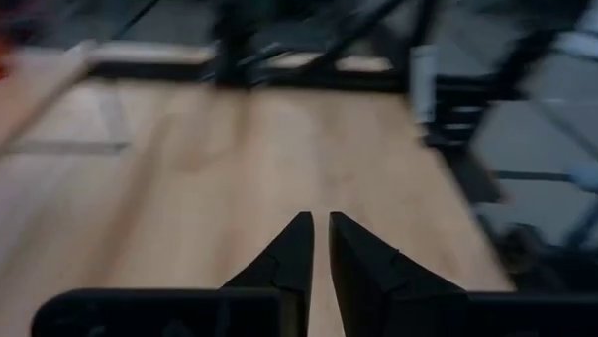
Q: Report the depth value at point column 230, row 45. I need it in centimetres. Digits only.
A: 62.5
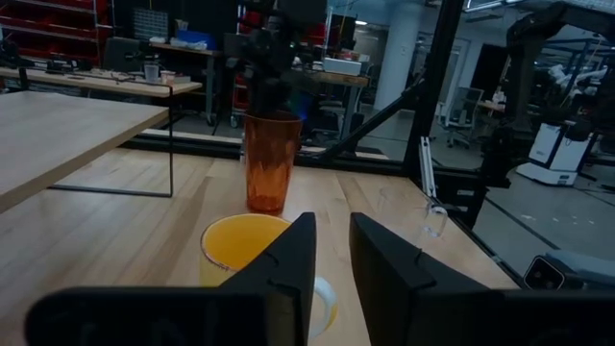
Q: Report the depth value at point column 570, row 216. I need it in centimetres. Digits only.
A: 298.4
